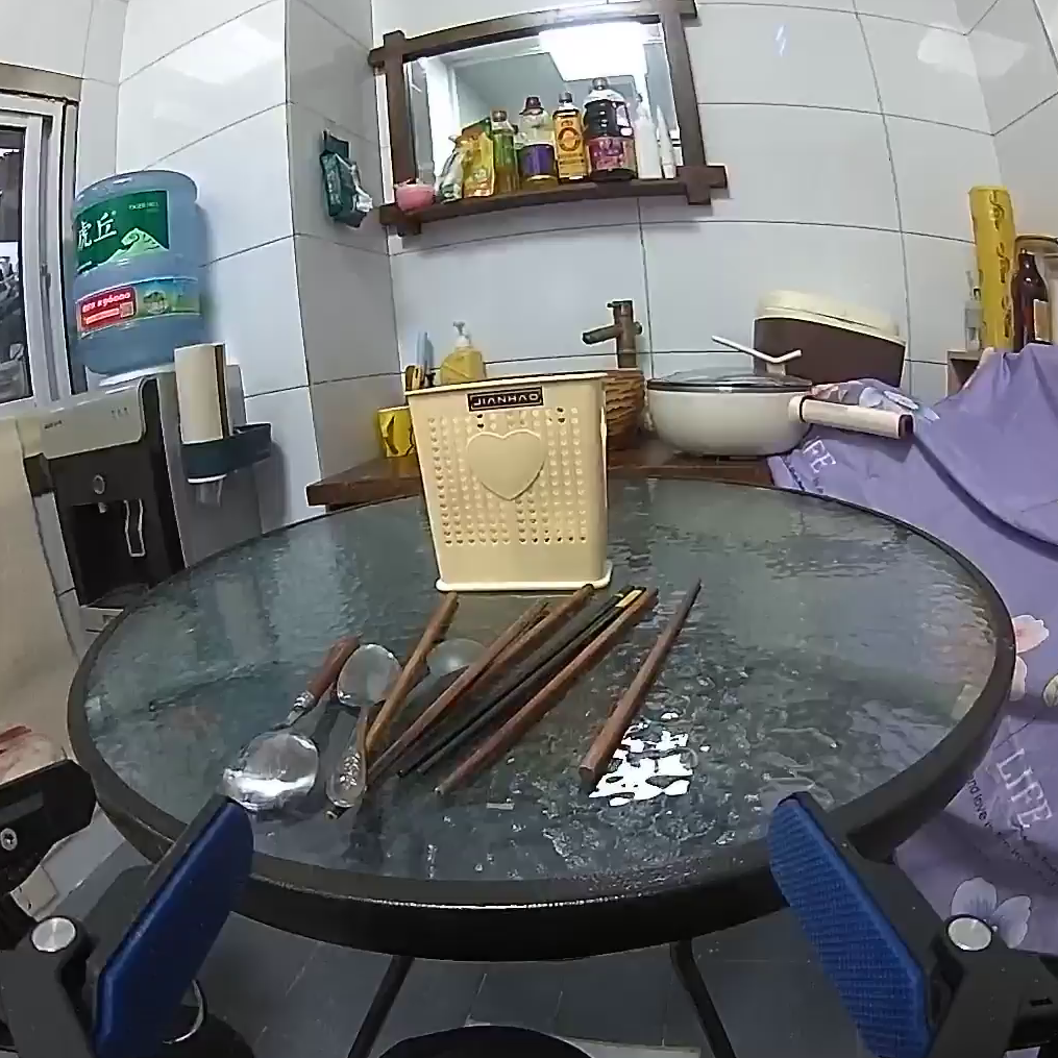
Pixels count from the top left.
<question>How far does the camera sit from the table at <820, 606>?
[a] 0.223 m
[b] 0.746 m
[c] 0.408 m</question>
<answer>[c] 0.408 m</answer>
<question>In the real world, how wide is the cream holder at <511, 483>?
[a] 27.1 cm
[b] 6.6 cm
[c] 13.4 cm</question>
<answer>[c] 13.4 cm</answer>
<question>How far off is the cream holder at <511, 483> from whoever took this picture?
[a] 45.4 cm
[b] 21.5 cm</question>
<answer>[a] 45.4 cm</answer>
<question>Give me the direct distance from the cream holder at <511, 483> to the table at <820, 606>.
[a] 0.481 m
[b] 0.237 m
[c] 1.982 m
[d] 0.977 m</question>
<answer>[b] 0.237 m</answer>
